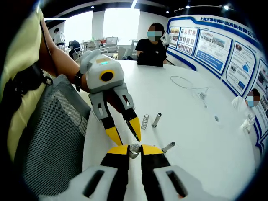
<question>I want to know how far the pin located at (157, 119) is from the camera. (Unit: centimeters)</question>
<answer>I'd say 24.3 cm.</answer>
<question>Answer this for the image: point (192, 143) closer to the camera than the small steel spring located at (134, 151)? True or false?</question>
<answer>false</answer>
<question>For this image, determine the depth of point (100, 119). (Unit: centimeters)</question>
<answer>Point (100, 119) sits about 15.8 cm away.</answer>
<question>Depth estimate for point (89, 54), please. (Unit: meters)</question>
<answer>Around 0.131 m.</answer>
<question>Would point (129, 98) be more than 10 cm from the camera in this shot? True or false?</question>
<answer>true</answer>
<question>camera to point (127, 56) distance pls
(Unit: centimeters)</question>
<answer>Depth: 124.7 cm.</answer>
